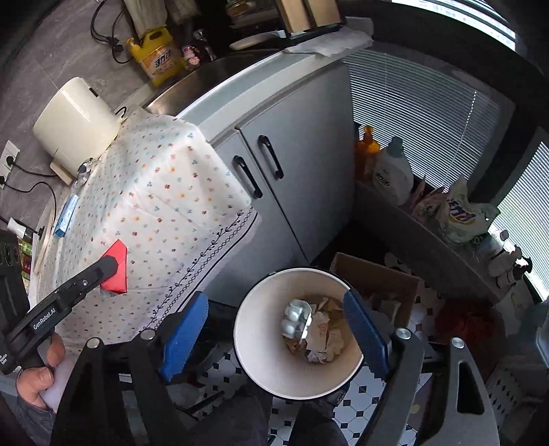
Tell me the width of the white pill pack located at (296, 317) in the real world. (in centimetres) 7.1
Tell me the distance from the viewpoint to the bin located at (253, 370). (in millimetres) 333
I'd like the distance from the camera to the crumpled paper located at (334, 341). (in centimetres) 46.5
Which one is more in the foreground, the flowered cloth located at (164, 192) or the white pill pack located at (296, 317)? flowered cloth
